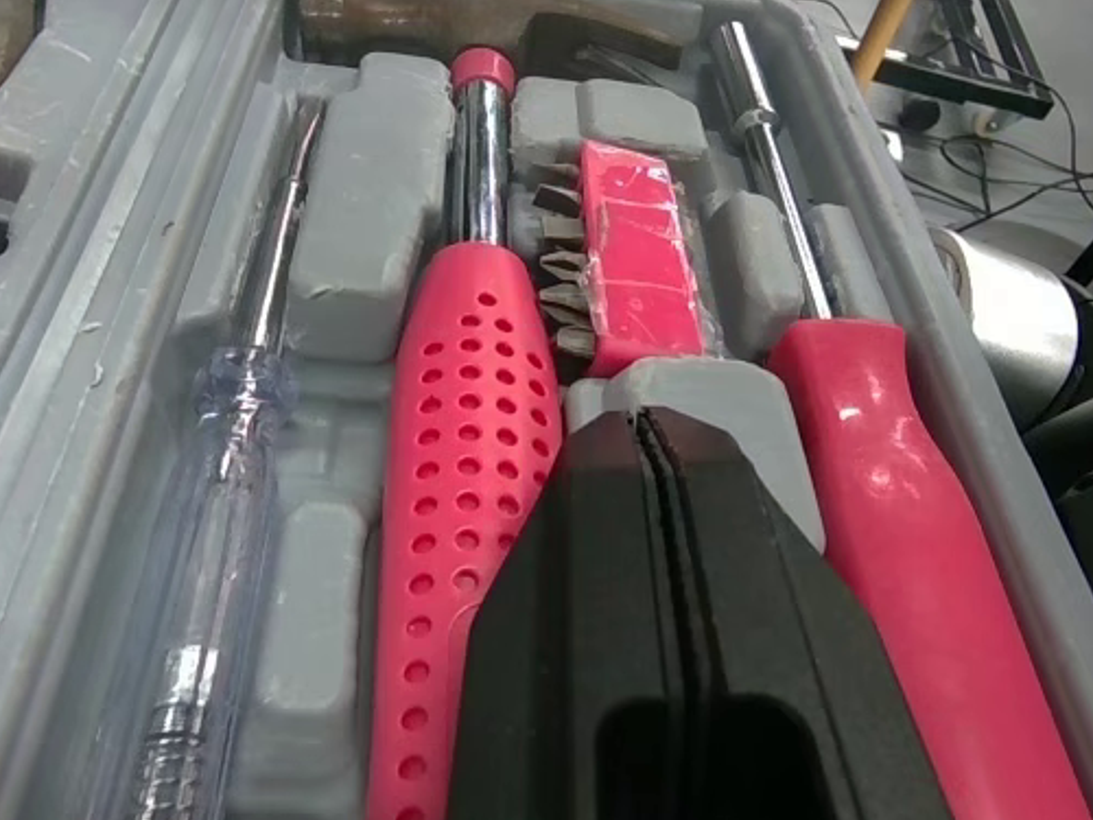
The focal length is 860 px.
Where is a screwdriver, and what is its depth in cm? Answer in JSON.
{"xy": [906, 539], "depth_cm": 10.3}
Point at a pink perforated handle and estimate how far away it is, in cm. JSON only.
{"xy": [477, 423], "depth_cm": 10.8}
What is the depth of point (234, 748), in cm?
8.5
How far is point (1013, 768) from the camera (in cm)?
8.6
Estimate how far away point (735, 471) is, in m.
0.078
